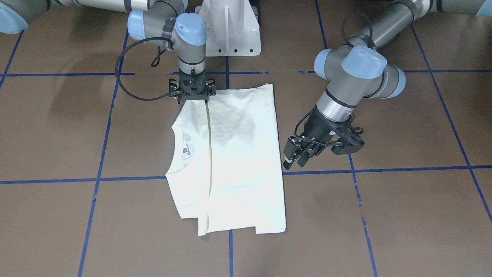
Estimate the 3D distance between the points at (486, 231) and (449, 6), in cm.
65.7
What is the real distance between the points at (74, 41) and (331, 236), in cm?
115.2
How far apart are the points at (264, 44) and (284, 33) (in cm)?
10.9
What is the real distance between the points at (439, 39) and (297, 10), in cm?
61.0
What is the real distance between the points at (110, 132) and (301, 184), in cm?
64.4
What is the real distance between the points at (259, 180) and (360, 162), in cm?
34.6
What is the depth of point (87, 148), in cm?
84.8
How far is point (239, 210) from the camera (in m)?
0.773
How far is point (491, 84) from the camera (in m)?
1.034
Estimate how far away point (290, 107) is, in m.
0.951
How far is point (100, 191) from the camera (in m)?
0.792
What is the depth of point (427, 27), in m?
1.142
